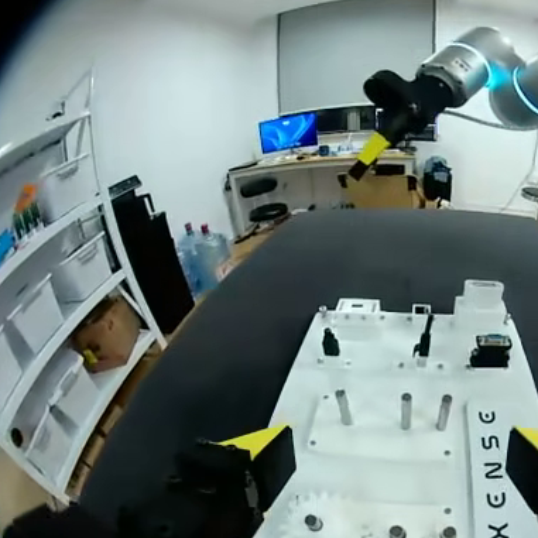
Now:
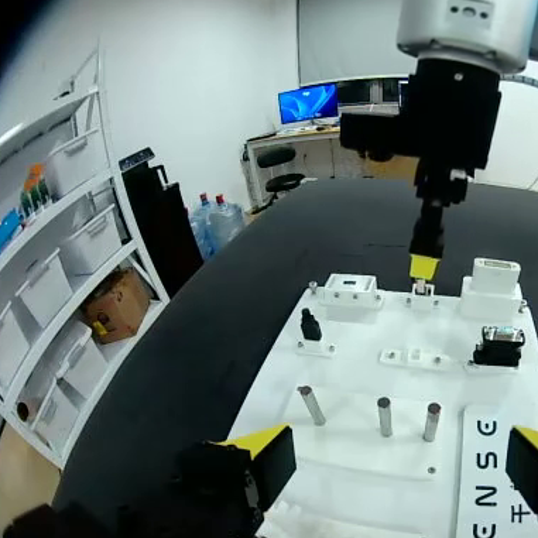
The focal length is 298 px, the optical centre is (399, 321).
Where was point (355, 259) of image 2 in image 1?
[356, 284]
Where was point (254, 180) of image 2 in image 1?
[237, 209]
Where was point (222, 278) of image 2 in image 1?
[232, 305]
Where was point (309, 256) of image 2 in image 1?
[314, 283]
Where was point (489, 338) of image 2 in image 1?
[482, 344]
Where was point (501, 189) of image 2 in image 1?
[479, 214]
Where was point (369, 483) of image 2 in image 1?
[396, 468]
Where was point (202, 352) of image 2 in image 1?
[224, 371]
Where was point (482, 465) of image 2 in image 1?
[486, 446]
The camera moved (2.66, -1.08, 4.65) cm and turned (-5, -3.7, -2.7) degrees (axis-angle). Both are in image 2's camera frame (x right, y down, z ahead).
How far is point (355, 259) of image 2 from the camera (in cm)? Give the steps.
In image 1: (356, 284)
Lens distortion: small
With the camera's turn undone = (356, 284) rotated by (5, 3.7, 2.7) degrees = (377, 256)
Shift in x = 377 − 355 = 22 px
Pixels from centre = 377 − 399 = -22 px
Depth = (focal length × move right − pixels from centre × move ahead) / shift = (298 × 2.66 − (-22) × 4.65) / 22 = (792.68 − (-102.3)) / 22 = 894.98 / 22 = 40.7 cm
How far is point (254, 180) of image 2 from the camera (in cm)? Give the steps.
In image 1: (237, 209)
Lens distortion: too large to triangulate
Depth ≈ 226.0 cm
